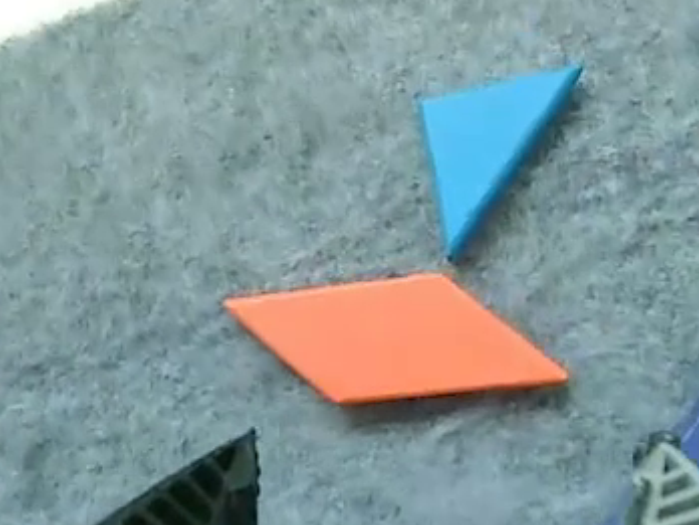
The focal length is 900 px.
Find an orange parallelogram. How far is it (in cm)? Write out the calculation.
Location: (398, 338)
Opposite edges: (390, 278), (402, 399)
Size in pixels = sqrt((402 - 390)**2 + (399 - 278)**2) = 122 px
Physical size ~ 2.7 cm
Distance = focal length * physical size / size in pixels = 900 * 2.7 / 122 = 19.9 cm
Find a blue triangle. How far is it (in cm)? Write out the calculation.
Location: (483, 131)
Opposite edges: (424, 99), (519, 166)
Size in pixels = sqrt((519 - 424)**2 + (166 - 99)**2) = 116 px
Physical size ~ 2.6 cm
Distance = focal length * physical size / size in pixels = 900 * 2.6 / 116 = 20.2 cm
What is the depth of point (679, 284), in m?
0.193
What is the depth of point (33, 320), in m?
0.232
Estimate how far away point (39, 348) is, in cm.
23.1
